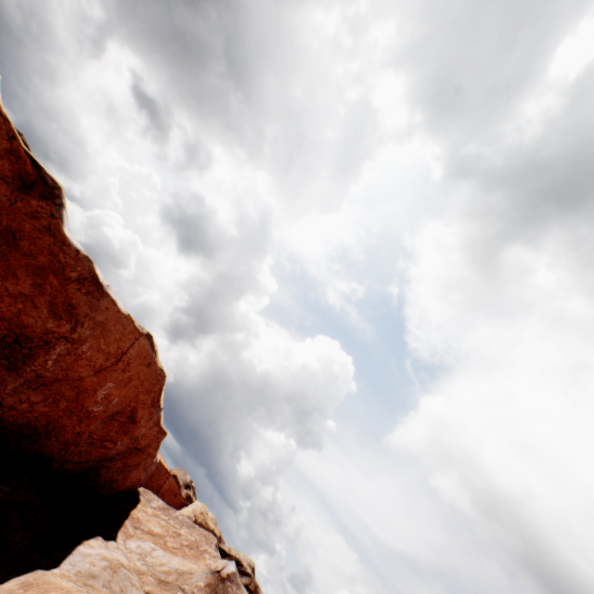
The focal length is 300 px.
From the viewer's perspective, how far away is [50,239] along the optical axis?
12953 mm

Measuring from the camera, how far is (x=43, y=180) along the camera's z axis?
1269 cm

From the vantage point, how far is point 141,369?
60.3 feet

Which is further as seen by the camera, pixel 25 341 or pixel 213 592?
pixel 213 592

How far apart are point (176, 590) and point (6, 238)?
2102 cm

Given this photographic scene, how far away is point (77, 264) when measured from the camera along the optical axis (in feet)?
43.9

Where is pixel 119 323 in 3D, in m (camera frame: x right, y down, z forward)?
(-9.31, 1.39, 15.55)

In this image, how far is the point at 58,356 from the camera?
14.3m

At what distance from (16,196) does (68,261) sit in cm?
312

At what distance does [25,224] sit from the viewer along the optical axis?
12602 millimetres

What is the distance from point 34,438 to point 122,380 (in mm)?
5306

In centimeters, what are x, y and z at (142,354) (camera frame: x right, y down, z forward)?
(-931, 344, 1789)

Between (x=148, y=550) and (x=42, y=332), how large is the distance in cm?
1756

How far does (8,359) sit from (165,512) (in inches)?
871

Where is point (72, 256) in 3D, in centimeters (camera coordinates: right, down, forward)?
(-1004, -181, 1330)

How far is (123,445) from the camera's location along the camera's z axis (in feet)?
73.3

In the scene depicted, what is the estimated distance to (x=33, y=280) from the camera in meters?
12.9

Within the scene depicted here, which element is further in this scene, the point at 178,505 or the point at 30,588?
the point at 178,505

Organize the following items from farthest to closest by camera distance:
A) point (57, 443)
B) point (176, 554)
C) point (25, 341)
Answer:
point (176, 554) → point (57, 443) → point (25, 341)

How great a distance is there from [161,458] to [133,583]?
34.7m

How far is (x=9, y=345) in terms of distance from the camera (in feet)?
43.8

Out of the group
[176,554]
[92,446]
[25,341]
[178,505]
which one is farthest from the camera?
[178,505]

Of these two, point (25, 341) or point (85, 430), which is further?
point (85, 430)
